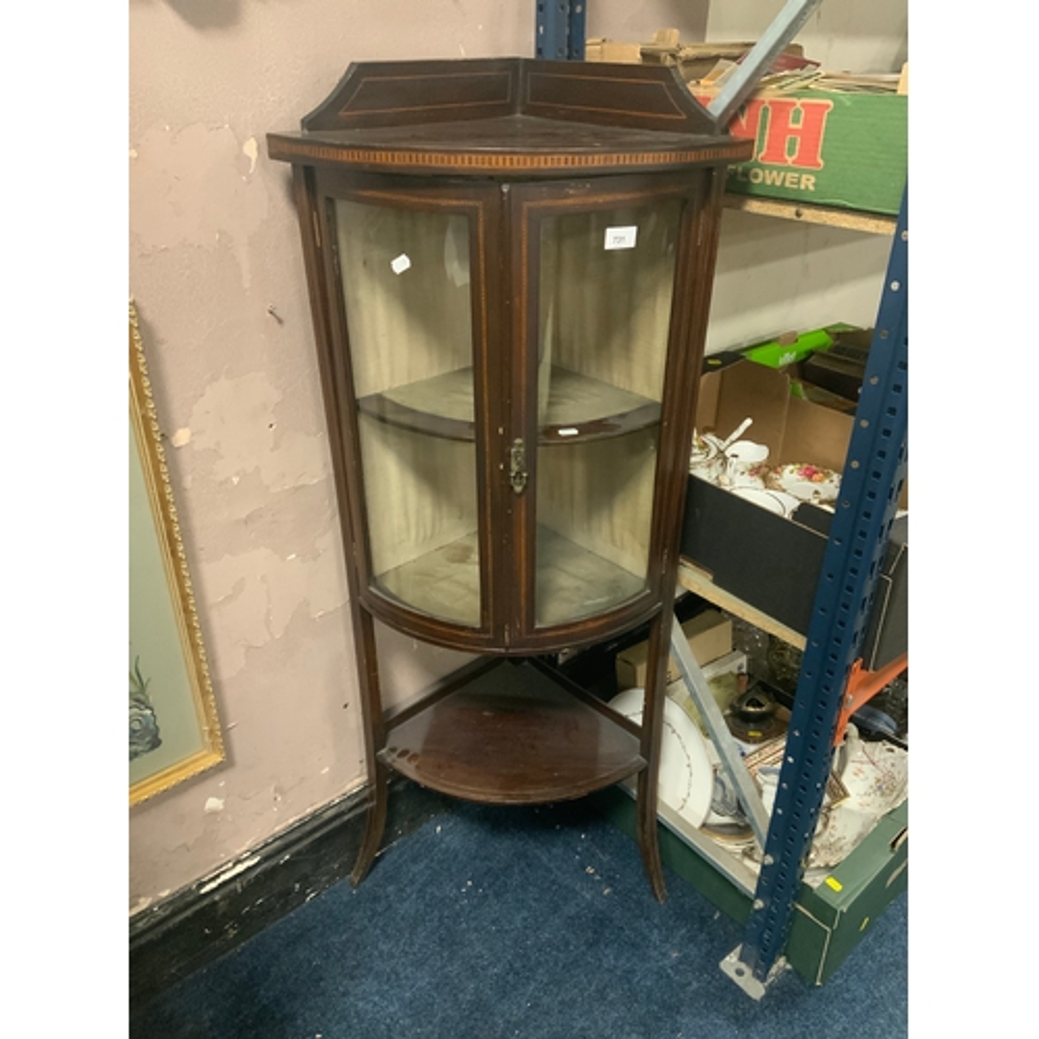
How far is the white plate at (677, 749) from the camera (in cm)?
167.2
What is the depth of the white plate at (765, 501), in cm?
133.3
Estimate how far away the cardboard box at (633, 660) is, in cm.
182.0
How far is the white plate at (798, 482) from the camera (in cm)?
141.2
